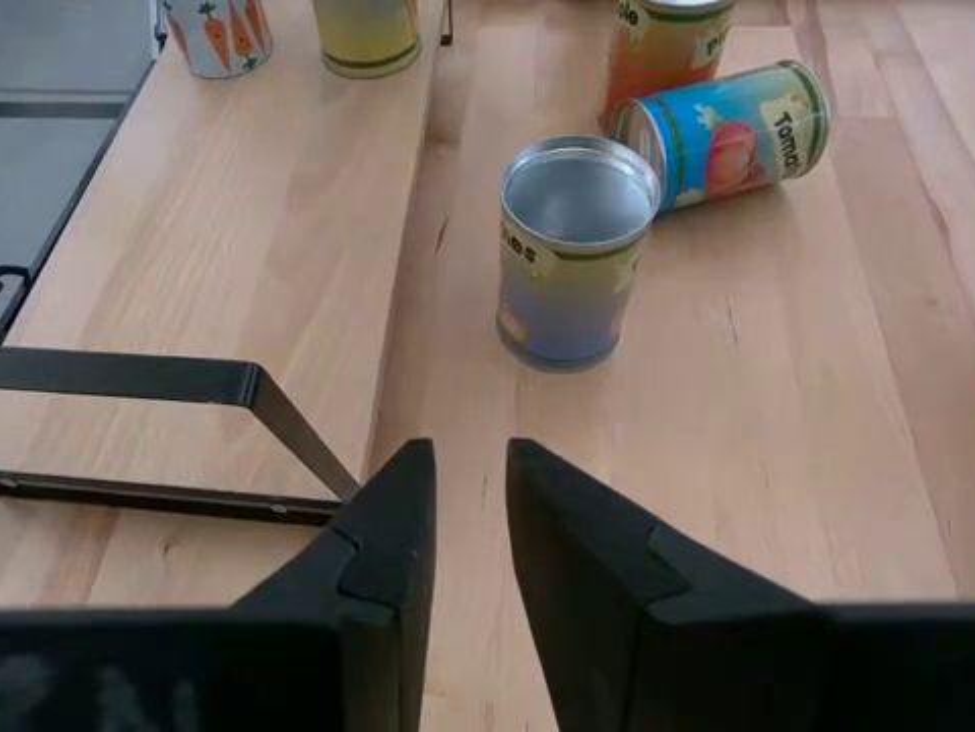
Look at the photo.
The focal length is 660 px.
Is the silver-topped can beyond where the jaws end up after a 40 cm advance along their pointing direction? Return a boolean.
false
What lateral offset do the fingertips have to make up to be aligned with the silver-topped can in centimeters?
5.4 cm right
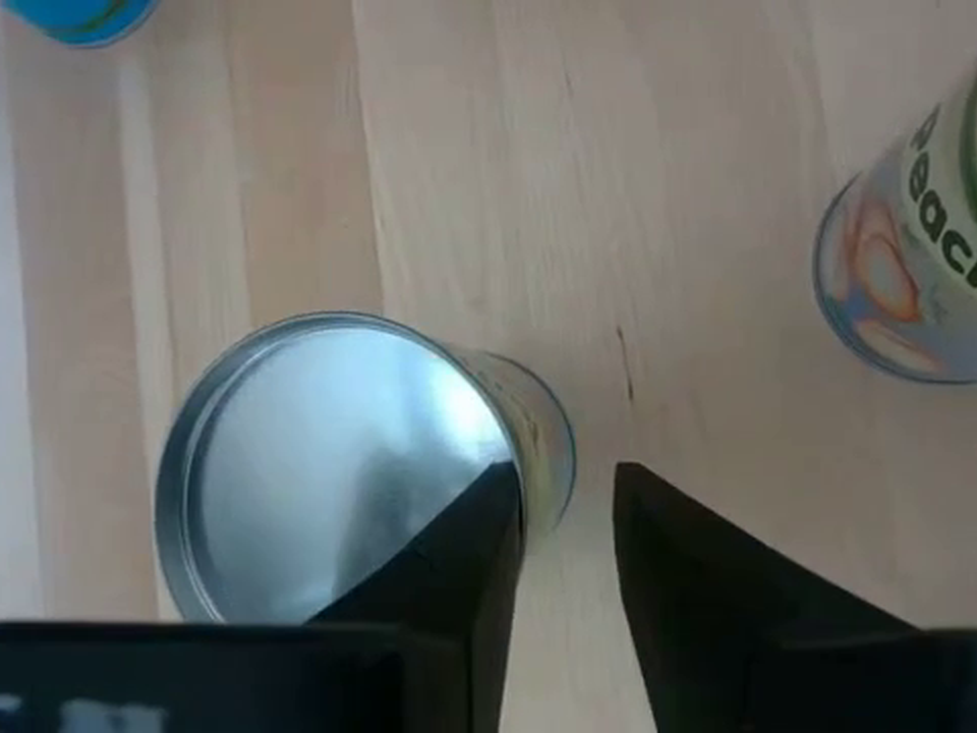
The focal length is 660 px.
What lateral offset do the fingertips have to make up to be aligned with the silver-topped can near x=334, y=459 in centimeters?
3.9 cm left
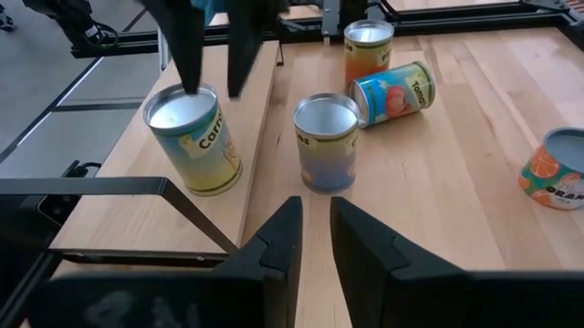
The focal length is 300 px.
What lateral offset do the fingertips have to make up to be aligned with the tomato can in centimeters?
12.4 cm right
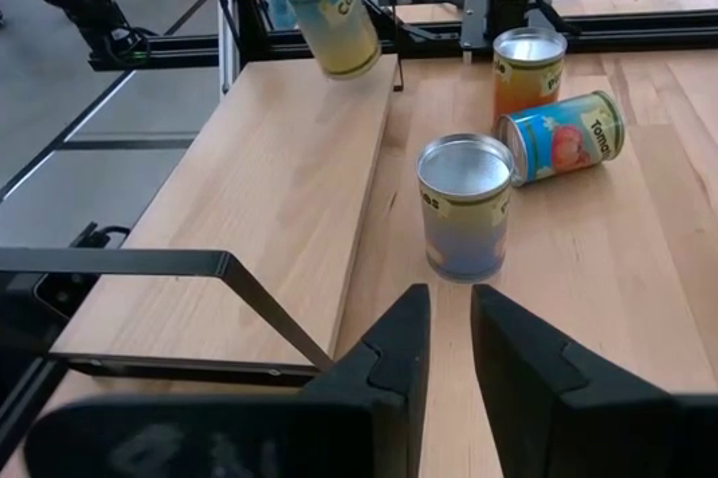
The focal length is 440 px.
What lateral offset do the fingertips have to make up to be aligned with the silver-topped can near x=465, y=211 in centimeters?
2.4 cm right
